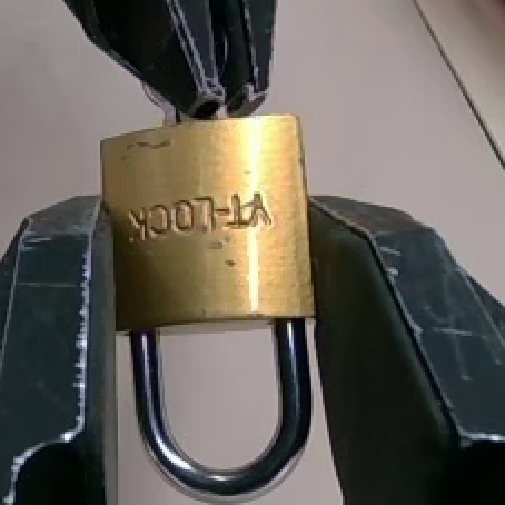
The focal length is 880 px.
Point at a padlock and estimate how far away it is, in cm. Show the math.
Pixel: (205, 196)
Endpoints: (198, 124), (230, 498)
Apparent span = √((230 - 198)² + (498 - 124)²) = 375 px
True span ≈ 4.3 cm
Depth = focal length · true span / apparent span = 880 · 4.3 / 375 = 10.1 cm
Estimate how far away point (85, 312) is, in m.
0.074
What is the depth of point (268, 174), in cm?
10.3
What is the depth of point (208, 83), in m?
0.101
